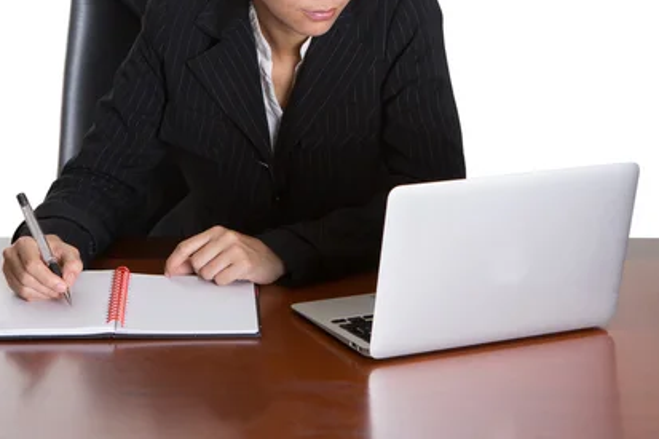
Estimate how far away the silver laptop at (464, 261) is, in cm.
267.7
